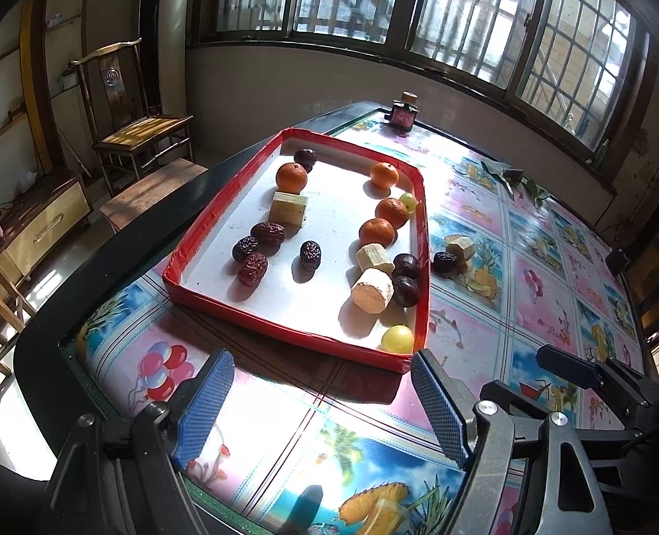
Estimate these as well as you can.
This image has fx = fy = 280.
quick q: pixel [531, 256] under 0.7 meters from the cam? Yes.
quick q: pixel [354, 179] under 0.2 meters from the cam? No.
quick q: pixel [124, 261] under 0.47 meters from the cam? Yes.
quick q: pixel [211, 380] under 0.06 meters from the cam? No.
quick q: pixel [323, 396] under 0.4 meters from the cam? Yes.
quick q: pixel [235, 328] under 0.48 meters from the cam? Yes.
